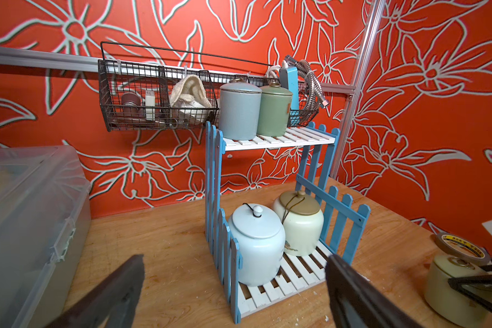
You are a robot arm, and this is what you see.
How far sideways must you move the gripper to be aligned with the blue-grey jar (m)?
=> 0.012 meters right
